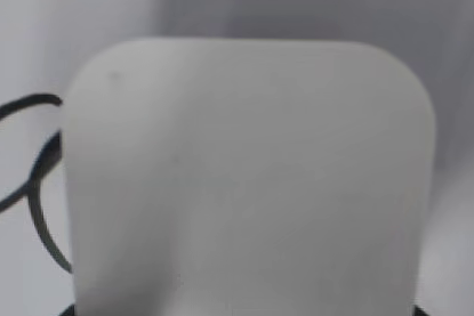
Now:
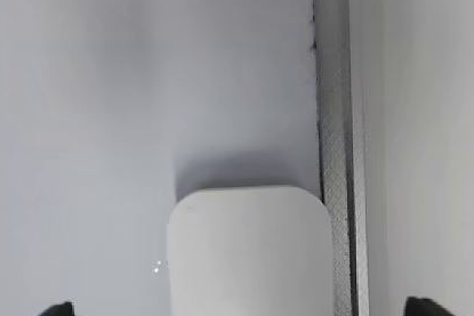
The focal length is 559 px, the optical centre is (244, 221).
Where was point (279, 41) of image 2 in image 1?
out of view
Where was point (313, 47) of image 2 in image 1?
out of view
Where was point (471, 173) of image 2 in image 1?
out of view
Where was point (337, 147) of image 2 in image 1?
out of view
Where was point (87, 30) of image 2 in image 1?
out of view
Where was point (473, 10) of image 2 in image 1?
out of view
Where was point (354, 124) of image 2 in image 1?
out of view
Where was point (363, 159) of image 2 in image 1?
out of view
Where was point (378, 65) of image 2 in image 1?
out of view
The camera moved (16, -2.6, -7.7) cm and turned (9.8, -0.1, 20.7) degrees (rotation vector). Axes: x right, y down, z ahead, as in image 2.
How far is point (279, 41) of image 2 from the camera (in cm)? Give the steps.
In image 1: out of view, so can't triangulate
Depth by eye ~ 20.6 cm
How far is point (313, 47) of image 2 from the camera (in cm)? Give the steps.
In image 1: out of view, so can't triangulate
Depth by eye ~ 20.7 cm
